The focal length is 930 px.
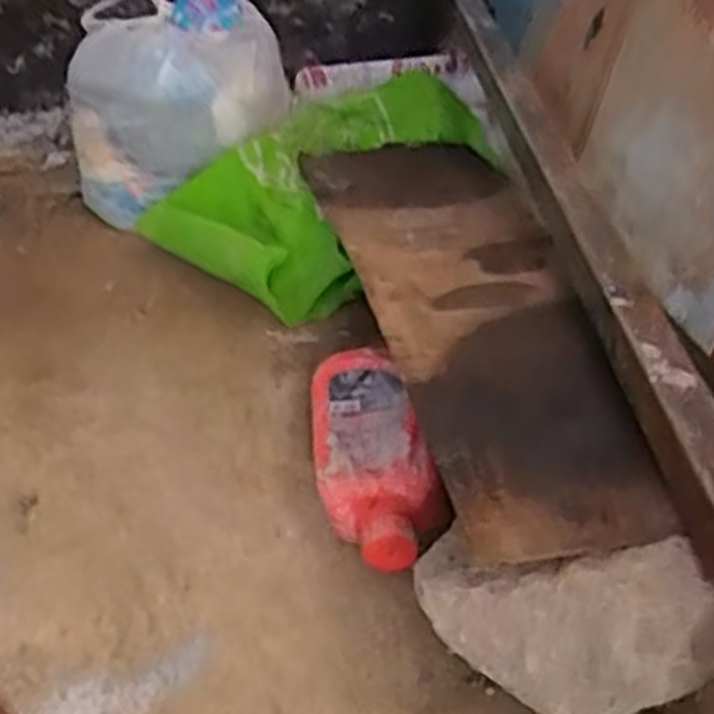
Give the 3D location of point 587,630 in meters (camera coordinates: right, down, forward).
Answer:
(0.120, 0.142, 0.469)

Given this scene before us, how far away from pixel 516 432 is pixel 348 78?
93.8cm

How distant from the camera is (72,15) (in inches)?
58.89

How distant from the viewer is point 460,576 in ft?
1.719

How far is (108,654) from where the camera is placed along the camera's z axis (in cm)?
62.8

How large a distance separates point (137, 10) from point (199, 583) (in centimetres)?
83.1

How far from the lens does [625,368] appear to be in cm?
59.5

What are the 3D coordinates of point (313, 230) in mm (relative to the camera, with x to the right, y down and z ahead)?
(-48, -138, 1052)

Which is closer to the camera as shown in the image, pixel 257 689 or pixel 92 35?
pixel 257 689

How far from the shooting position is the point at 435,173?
1070 millimetres

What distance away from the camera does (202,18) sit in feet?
3.743

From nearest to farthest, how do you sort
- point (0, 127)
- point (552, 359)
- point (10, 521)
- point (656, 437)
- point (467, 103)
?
point (656, 437) → point (552, 359) → point (10, 521) → point (467, 103) → point (0, 127)

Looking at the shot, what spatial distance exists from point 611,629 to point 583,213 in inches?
15.54

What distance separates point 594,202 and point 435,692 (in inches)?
16.44

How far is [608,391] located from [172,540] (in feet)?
1.155

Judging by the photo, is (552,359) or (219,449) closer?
(552,359)

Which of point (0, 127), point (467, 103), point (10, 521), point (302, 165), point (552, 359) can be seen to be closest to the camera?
point (552, 359)

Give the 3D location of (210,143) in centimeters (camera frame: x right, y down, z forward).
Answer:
(-17.4, -25.0, 113.8)

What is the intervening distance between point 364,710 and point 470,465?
0.554 ft

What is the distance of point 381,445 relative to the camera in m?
0.696

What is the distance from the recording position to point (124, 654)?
24.52 inches

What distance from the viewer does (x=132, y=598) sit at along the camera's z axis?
669 millimetres

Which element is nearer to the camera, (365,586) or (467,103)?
(365,586)
